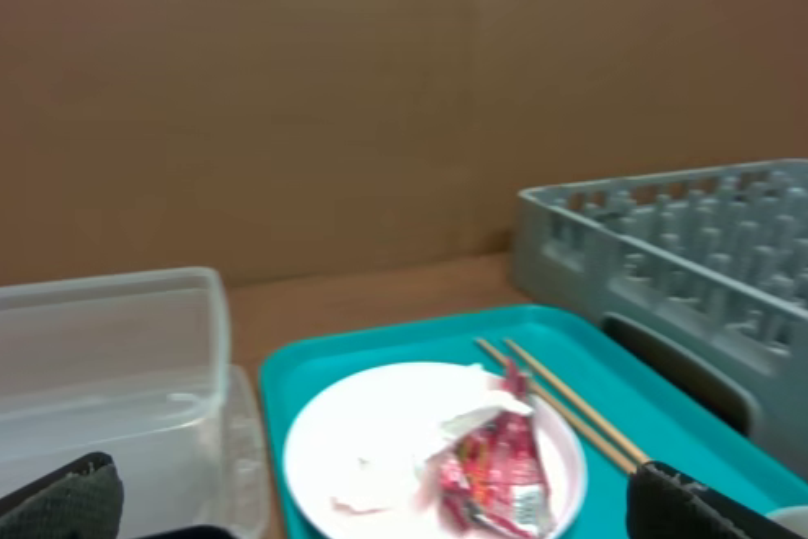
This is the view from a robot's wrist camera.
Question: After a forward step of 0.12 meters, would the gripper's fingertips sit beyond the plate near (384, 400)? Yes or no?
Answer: No

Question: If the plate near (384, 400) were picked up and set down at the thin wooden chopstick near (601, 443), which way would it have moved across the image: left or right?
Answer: Right

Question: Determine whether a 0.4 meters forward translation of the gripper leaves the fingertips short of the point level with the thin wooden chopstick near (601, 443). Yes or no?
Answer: No

